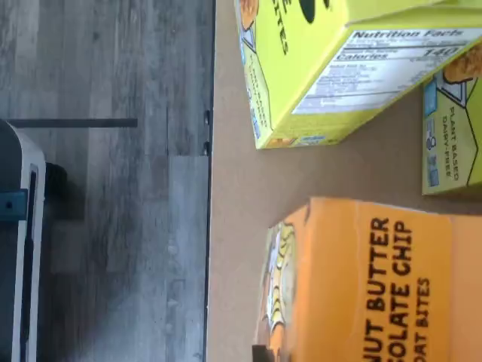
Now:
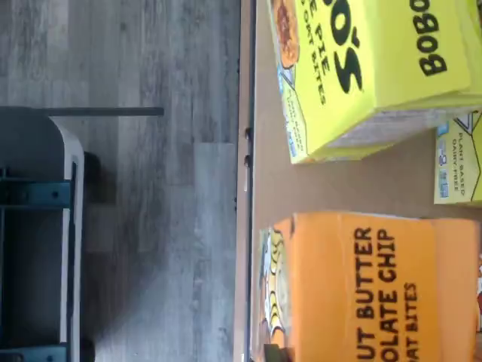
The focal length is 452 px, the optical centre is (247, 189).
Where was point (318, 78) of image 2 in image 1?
[279, 22]
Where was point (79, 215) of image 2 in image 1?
[38, 228]
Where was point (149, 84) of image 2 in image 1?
[122, 95]
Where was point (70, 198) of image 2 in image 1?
[27, 209]
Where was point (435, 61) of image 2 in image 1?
out of view
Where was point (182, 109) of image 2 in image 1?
[157, 121]
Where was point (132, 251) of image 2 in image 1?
[101, 271]
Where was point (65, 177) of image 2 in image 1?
[22, 186]
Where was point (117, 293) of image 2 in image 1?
[83, 317]
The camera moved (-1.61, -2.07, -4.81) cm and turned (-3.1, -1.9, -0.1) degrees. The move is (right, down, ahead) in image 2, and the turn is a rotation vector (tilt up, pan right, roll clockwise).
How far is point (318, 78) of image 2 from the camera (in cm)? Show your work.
In image 1: (279, 22)
Lens distortion: small
Without the rotation = (279, 22) rotated by (3.1, 1.9, 0.1) degrees = (295, -7)
Shift in y = -7 - 78 = -85 px
Pixels from centre = -7 - 189 = -196 px
Depth = (focal length * move down - pixels from centre * move ahead) / shift = (452 * (-2.07) - (-196) * (-4.81)) / (-85) = (-935.64 - 942.76) / (-85) = -1878.4 / (-85) = 22.1 cm
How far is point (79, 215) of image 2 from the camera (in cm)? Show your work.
In image 1: (38, 228)
Lens distortion: small
Without the rotation = (38, 228) rotated by (3.1, 1.9, 0.1) degrees = (57, 203)
Shift in x = 57 - 79 = -22 px
Pixels from centre = 57 - 247 = -190 px
Depth = (focal length * move right - pixels from centre * move ahead) / shift = (452 * (-1.61) - (-190) * (-4.81)) / (-22) = (-727.72 - 913.9) / (-22) = -1641.62 / (-22) = 74.6 cm
